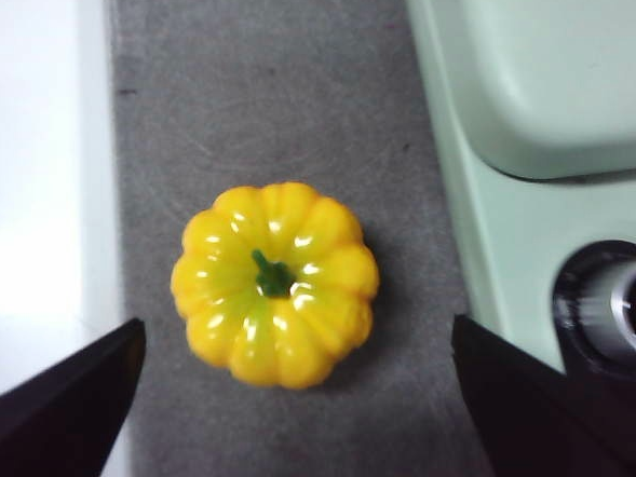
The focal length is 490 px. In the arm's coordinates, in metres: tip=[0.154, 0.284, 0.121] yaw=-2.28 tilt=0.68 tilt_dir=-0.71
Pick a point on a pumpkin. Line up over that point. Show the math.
Pumpkin: pixel (274, 284)
Spot straight below the gripper: (300, 344)
Offset right in the picture ≈ -0.009 m
Offset up in the picture ≈ 0.020 m
Picture right, in the arm's axes = (cos(yaw), sin(yaw)) = (cos(-2.28), sin(-2.28)) = (-0.651, -0.759)
Picture up, in the arm's axes = (-sin(yaw), cos(yaw)) = (0.759, -0.651)
Move = offset right * picture right + offset up * picture up = -0.009 * (-0.651, -0.759) + 0.020 * (0.759, -0.651) = (0.021, -0.006) m
Goal = tip + move = (0.154, 0.284) + (0.021, -0.006) = (0.175, 0.278) m
Length of the move = sqrt(0.021^2 + (-0.006)^2) = 0.022 m
Lined up already (within 0.02 m)? 0.022 >= 0.02, so no
